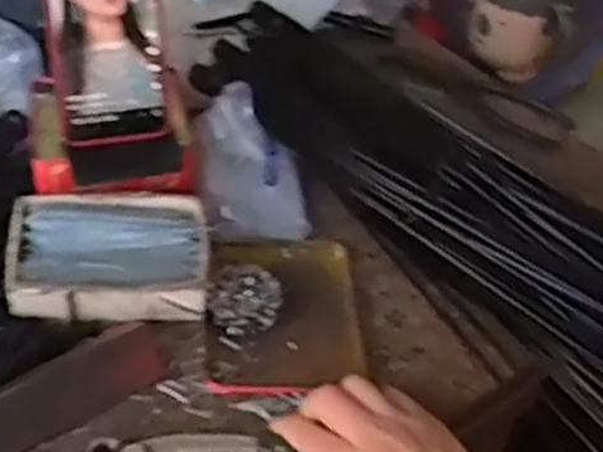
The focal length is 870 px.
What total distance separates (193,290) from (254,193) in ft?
0.334

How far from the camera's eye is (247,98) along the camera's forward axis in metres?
0.666

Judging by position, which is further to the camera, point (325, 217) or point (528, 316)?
point (325, 217)

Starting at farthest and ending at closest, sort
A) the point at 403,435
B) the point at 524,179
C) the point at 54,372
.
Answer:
the point at 524,179 > the point at 54,372 > the point at 403,435

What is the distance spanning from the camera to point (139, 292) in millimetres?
562

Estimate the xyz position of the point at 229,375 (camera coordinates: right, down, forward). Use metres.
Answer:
(-0.047, 0.095, 0.564)

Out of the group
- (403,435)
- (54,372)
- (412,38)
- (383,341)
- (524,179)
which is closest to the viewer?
(403,435)

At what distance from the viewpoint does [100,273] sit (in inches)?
22.20

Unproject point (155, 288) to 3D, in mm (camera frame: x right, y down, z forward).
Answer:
(-95, 41, 563)

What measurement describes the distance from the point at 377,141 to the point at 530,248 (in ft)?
0.555

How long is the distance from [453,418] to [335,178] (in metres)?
0.200

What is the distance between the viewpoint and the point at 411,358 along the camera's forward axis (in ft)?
1.925

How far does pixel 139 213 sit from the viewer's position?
2.001ft

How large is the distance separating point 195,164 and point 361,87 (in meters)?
0.182

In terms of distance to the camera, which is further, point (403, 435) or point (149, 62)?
point (149, 62)

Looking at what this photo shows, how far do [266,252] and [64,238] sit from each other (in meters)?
0.143

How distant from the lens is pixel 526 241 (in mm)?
627

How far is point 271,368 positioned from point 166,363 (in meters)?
0.069

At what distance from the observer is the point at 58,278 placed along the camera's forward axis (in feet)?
1.824

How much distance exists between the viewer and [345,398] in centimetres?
50.5

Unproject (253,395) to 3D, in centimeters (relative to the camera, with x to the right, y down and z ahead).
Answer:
(-3.1, 10.4, 54.7)

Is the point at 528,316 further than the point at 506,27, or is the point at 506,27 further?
the point at 506,27

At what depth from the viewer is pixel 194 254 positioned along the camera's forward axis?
1.911 feet
